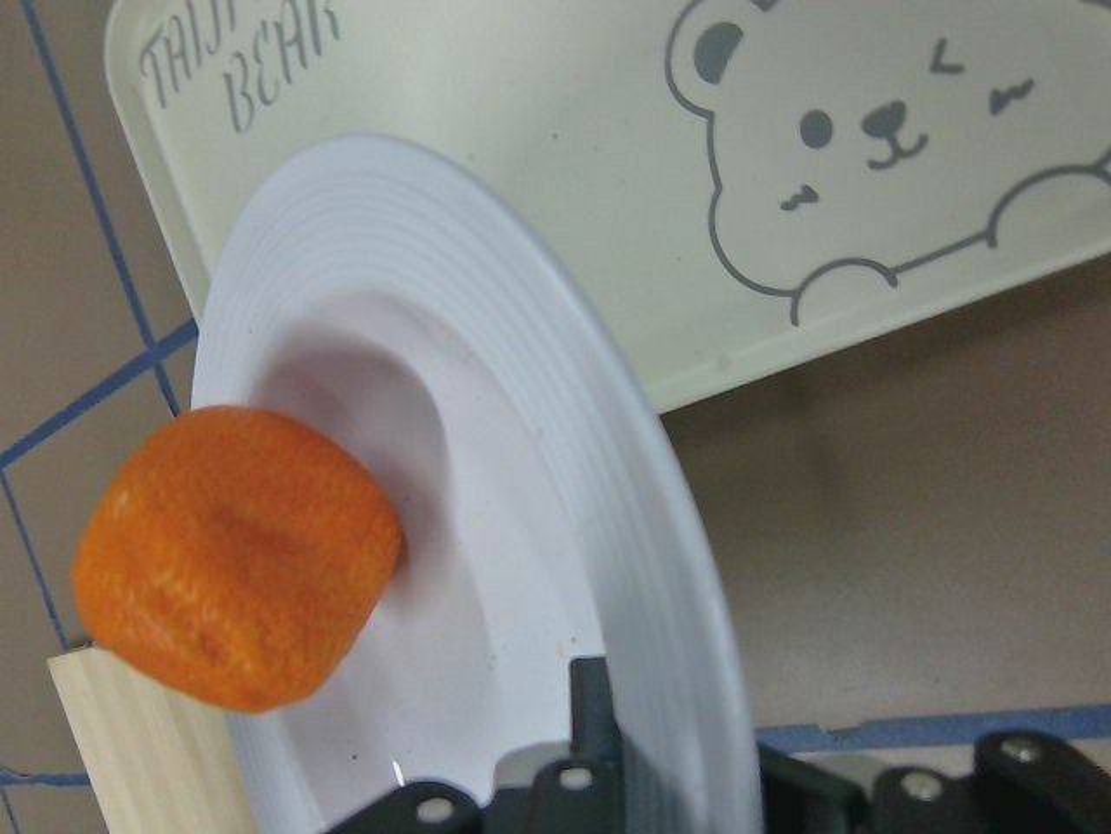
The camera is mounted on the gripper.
true width of the orange seen at (240, 546): 71 mm
depth at the orange seen at (240, 546): 195 mm
depth of the white round plate seen at (387, 308): 170 mm
